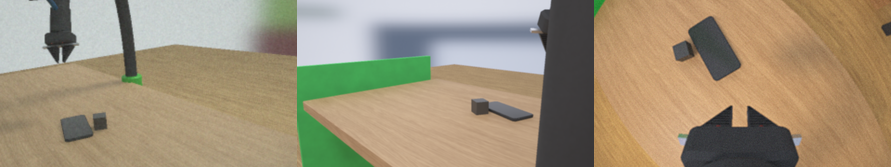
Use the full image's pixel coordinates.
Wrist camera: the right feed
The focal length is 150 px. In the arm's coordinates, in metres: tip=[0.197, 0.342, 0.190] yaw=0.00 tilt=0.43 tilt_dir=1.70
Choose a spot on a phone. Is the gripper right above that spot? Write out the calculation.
Phone: pixel (714, 49)
Going straight down, the gripper lands at: (744, 94)
Offset right in the picture ≈ -0.066 m
Offset up in the picture ≈ 0.100 m
Picture right, in the arm's axes = (cos(yaw), sin(yaw)) = (cos(0.00), sin(0.00)) = (1.000, 0.000)
Picture up, in the arm's axes = (-sin(yaw), cos(yaw)) = (0.000, 1.000)
Move = offset right × picture right + offset up × picture up = -0.066 × (1.000, 0.000) + 0.100 × (0.000, 1.000) = (-0.066, 0.100) m
New position = tip + move = (0.197, 0.342) + (-0.066, 0.100) = (0.131, 0.442) m
Distance to move = √((-0.066)² + 0.100²) = 0.120 m
Lined up (within 0.02 m)? 0.120 ≥ 0.02, so no
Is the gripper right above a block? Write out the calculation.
Block: pixel (683, 51)
Going straight down, the gripper lands at: (744, 94)
Offset right in the picture ≈ -0.127 m
Offset up in the picture ≈ 0.094 m
Picture right, in the arm's axes = (cos(yaw), sin(yaw)) = (cos(0.00), sin(0.00)) = (1.000, 0.000)
Picture up, in the arm's axes = (-sin(yaw), cos(yaw)) = (0.000, 1.000)
Move = offset right × picture right + offset up × picture up = -0.127 × (1.000, 0.000) + 0.094 × (0.000, 1.000) = (-0.127, 0.094) m
New position = tip + move = (0.197, 0.342) + (-0.127, 0.094) = (0.070, 0.436) m
Distance to move = √((-0.127)² + 0.094²) = 0.158 m
Lined up (within 0.02 m)? 0.158 ≥ 0.02, so no
